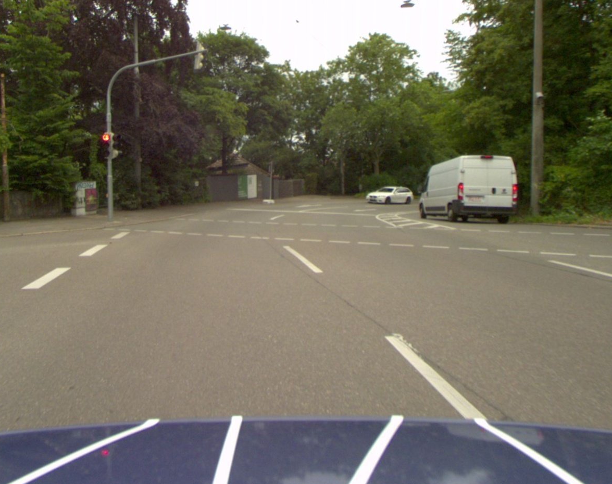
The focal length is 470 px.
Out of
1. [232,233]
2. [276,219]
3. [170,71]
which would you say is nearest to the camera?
[232,233]

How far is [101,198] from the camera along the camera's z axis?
19807 millimetres

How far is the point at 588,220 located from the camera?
55.6 feet

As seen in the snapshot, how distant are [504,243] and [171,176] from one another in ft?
56.3

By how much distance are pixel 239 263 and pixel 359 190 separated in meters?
51.0

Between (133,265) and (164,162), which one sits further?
(164,162)

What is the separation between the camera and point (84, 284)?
7.27 m

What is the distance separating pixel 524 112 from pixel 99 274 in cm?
2090

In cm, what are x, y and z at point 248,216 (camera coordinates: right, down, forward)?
(-289, -124, 2232)

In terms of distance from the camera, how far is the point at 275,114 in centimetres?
3159

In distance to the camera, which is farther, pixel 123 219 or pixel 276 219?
pixel 276 219

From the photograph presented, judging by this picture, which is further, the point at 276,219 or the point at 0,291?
the point at 276,219

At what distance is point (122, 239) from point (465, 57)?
20105mm

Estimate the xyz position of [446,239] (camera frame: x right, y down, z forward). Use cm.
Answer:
(351, -14, 1322)

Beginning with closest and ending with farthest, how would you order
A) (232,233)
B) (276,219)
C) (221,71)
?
(232,233) < (276,219) < (221,71)

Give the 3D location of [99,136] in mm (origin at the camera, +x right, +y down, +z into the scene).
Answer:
(-9109, -4545, 19220)

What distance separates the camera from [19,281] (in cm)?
745

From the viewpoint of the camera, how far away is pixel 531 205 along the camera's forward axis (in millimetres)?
20941

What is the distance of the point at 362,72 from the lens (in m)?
45.7

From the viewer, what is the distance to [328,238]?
13377 mm

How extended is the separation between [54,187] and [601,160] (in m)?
18.4

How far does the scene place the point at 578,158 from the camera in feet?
55.8

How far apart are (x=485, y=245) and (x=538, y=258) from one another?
5.97 ft
